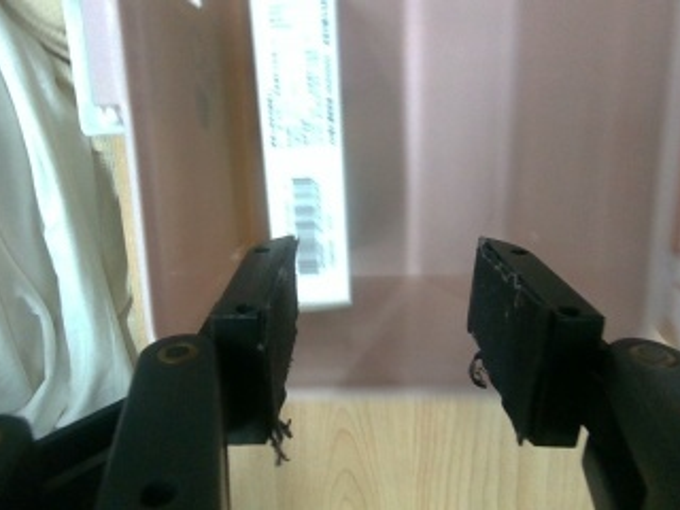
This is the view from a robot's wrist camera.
[INFO] the surface at (511, 209) distance from the surface at (460, 453): 15.6 centimeters
[INFO] measured distance the surface at (5, 94) to the surface at (453, 236): 26.2 centimeters
[INFO] the surface at (642, 49) → the surface at (489, 90) length: 7.6 centimeters
